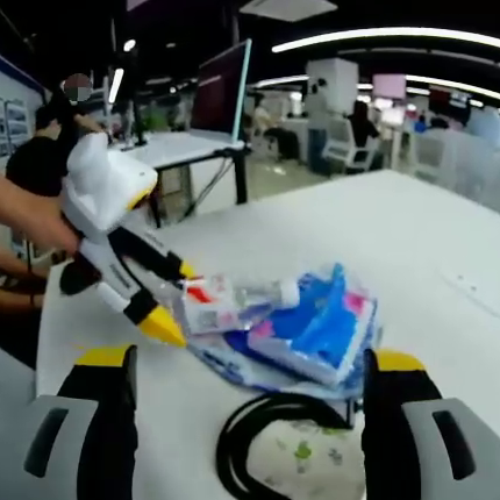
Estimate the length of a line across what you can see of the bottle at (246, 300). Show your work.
Actual size ≈ 11.7 cm
Opposite edges: (181, 306), (299, 296)
Size in pixels = √((299 − 181)² + (306 − 296)²) = 118 px
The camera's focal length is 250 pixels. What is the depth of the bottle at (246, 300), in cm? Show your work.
Distance = focal length × actual size / size in pixels = 250 × 11.7 / 118 = 24.8 cm
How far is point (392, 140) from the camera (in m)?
2.699
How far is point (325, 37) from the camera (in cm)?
325.3
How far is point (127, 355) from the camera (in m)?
0.090
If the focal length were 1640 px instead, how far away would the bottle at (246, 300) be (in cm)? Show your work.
Distance = focal length × actual size / size in pixels = 1640 × 11.7 / 118 = 162.6 cm
